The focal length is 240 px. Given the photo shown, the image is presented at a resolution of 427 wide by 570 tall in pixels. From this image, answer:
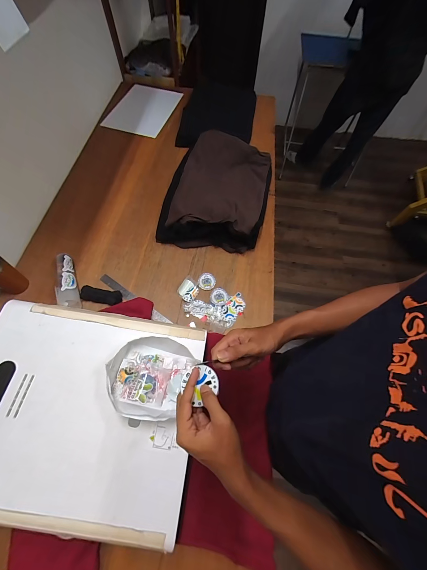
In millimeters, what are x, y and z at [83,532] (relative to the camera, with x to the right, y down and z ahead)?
(-228, 434, 420)

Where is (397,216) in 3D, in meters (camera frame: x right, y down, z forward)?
(1.525, -0.568, 1.984)

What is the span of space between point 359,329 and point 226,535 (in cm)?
52.7

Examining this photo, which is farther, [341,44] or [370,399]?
[341,44]

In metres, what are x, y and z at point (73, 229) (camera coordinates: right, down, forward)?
(-0.519, -0.205, 0.887)

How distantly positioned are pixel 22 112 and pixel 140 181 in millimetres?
442

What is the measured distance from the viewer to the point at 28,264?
83.5 cm

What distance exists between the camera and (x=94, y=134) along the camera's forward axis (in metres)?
1.075

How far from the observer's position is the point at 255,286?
0.834m

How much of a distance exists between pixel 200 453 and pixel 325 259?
72.42 inches

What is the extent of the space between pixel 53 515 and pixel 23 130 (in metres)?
1.132

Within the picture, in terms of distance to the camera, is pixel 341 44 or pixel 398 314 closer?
pixel 398 314

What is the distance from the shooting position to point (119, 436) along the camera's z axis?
0.478m

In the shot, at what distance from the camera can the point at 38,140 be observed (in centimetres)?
90.0

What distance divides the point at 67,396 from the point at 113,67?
165.0 cm

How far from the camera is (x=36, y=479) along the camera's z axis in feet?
1.465

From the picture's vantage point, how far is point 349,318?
0.422m

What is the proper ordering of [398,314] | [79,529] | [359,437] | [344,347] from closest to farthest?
[359,437], [398,314], [344,347], [79,529]

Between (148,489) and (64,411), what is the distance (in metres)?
0.230

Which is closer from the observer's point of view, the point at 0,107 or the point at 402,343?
the point at 402,343

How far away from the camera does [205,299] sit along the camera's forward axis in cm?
79.9

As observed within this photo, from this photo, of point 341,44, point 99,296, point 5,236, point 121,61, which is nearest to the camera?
point 99,296

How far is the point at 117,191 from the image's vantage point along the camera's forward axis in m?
1.001
